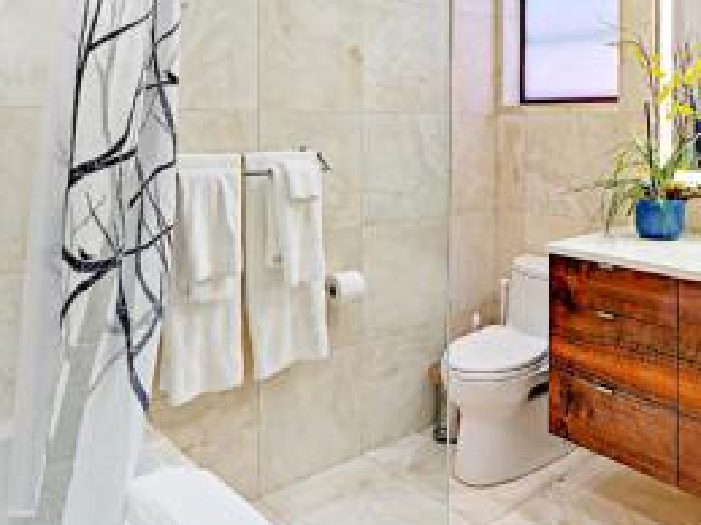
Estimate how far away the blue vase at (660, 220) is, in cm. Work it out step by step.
Endpoints: (634, 220), (685, 220)
Physical span ≈ 18.6 cm
Apparent span = 685 - 634 = 51 px
Focal length ≈ 670 px
Depth = focal length · physical span / apparent span = 670 · 18.6 / 51 = 244.4 cm
